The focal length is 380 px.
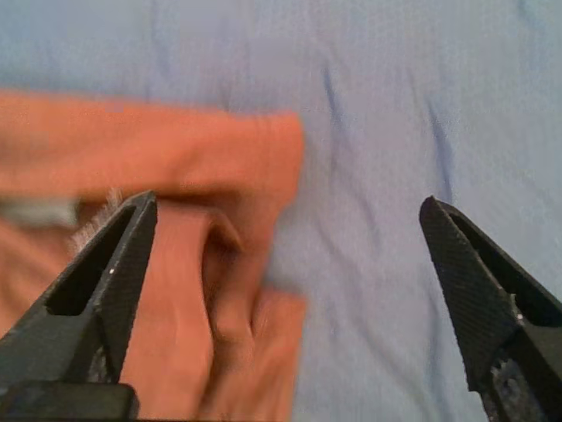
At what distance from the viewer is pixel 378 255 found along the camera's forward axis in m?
0.23

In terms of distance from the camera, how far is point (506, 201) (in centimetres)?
23.7

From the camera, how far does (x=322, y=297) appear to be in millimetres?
219

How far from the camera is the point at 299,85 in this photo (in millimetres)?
248

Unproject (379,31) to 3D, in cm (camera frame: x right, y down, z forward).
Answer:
(6.7, -12.2, 26.0)

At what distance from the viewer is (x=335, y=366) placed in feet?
0.69

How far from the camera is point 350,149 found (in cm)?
24.1

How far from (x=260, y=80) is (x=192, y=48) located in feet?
0.17

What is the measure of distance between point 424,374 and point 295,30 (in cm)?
22.8

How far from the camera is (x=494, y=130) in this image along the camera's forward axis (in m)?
0.25

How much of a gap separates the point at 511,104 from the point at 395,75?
0.08 m

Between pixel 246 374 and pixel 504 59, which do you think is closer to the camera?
pixel 246 374

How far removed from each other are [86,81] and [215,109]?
88 mm

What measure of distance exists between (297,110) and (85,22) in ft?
0.52

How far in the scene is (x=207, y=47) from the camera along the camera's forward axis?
0.815 ft

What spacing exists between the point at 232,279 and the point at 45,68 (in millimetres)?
190

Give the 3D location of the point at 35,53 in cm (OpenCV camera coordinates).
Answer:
(-16.7, -10.7, 24.3)

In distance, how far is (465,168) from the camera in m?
0.24

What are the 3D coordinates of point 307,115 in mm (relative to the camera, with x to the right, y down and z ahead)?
(17, -61, 244)
